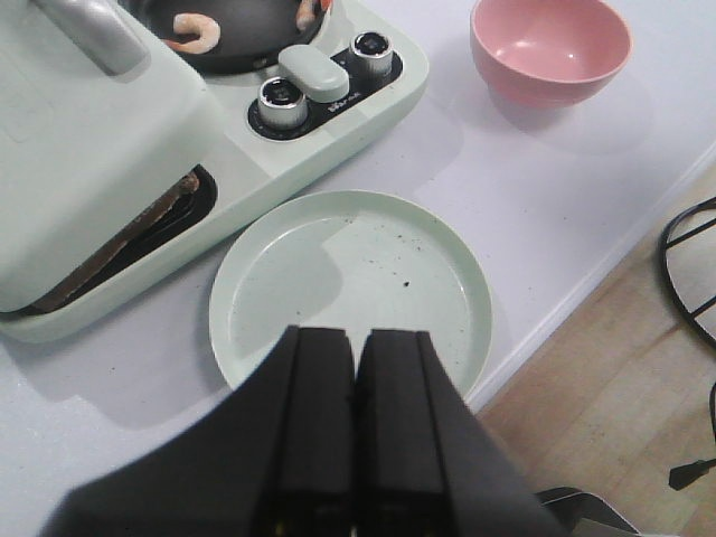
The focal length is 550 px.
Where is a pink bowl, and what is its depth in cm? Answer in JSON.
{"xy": [545, 53], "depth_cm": 51.4}
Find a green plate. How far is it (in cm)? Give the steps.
Location: (356, 262)
Edges: (214, 286), (489, 297)
Apparent size = sqrt((489 - 214)^2 + (297 - 286)^2) = 275 px
True size ≈ 18.2 cm
Distance from the camera = focal length * true size / apparent size = 550 * 18.2 / 275 = 36.4 cm
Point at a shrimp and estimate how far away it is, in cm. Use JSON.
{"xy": [187, 22], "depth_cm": 43.2}
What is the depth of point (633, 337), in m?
1.229
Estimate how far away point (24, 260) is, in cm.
26.9
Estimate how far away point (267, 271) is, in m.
0.385
